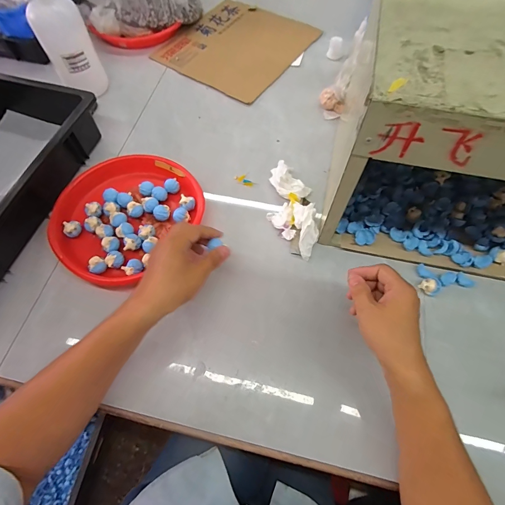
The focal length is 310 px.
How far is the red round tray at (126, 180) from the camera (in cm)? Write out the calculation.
Endpoints: (66, 268), (176, 162)
Real size ~ 27.0 cm
Size in pixels = sqrt((176 - 66)**2 + (268 - 162)**2) = 153 px
Distance = focal length * real size / size in pixels = 310 * 27.0 / 153 = 54.7 cm
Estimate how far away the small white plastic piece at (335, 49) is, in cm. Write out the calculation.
Endpoints: (334, 36), (334, 60)
Real size ~ 6.1 cm
Size in pixels = 60 - 36 = 24 px
Distance = focal length * real size / size in pixels = 310 * 6.1 / 24 = 78.8 cm
